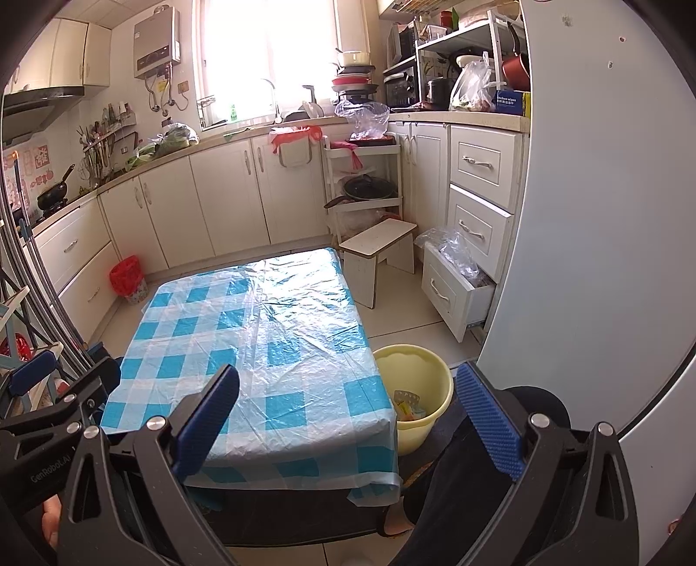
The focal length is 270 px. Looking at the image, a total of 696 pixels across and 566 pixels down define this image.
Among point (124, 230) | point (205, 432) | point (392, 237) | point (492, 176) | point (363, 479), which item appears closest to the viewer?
point (205, 432)

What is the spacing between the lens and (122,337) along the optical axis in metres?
1.064

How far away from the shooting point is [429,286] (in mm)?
1002

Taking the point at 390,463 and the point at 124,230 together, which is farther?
the point at 124,230

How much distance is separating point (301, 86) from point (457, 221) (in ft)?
4.595

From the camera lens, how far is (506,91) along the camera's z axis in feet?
1.717

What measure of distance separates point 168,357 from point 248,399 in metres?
0.211

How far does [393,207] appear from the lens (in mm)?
1345

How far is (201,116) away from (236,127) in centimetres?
31.9

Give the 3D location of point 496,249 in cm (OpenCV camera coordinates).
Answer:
(42.6, -12.2, 67.7)

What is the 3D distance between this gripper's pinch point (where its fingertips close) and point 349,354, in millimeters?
272

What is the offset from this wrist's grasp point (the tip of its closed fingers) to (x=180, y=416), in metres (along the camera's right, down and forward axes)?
(-0.058, 0.005, -0.059)

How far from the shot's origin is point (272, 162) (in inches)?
50.33

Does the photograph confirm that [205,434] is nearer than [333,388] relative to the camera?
Yes

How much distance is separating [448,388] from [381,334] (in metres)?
0.501

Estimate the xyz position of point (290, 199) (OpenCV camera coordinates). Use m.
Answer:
(-0.322, -0.521, 1.418)

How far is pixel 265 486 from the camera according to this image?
1.001ft

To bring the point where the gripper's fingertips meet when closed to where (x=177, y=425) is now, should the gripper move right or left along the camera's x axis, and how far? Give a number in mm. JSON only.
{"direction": "left", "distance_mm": 56}

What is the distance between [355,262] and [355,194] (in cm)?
43.7

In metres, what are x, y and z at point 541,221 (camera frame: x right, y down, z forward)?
(0.324, -0.118, 0.352)

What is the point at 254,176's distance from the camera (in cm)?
130.0

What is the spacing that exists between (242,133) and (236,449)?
1.417 meters

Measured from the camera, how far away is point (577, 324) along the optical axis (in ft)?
1.025

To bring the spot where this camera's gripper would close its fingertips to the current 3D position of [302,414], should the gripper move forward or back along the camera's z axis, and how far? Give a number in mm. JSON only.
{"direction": "forward", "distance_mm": 187}

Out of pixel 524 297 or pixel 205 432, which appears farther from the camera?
pixel 524 297

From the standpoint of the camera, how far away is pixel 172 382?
0.363 meters

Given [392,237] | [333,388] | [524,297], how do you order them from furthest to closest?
[392,237]
[524,297]
[333,388]
